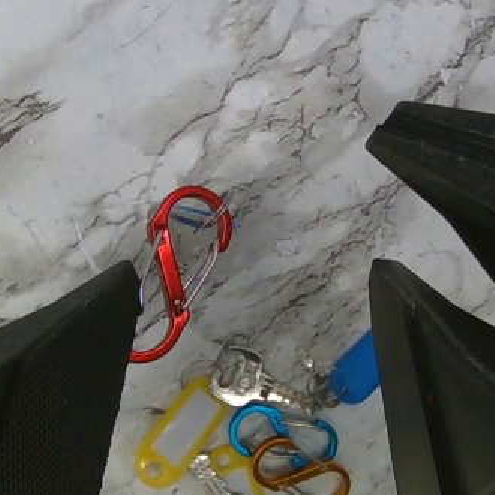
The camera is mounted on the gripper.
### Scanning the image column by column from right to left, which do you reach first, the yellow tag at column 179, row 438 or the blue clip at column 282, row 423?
the blue clip

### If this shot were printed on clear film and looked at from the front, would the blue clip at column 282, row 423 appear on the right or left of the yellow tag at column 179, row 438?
right

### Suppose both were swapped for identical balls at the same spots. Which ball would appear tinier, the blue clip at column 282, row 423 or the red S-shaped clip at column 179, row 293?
the blue clip

